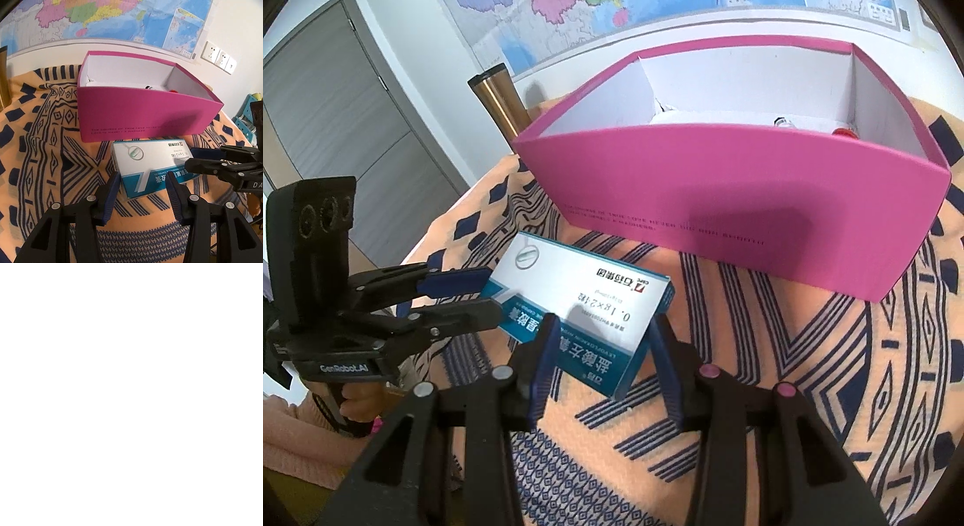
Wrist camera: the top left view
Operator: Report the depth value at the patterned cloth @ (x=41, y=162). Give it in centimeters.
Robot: 16.1 centimeters
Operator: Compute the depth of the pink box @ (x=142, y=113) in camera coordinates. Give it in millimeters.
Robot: 193 millimeters
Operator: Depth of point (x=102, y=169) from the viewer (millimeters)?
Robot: 177 millimeters
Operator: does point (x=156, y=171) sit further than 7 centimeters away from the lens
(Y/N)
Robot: Y
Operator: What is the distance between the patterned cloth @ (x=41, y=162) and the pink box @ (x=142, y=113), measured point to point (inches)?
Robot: 7.3 inches
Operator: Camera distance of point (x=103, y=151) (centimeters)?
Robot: 20.5 centimeters
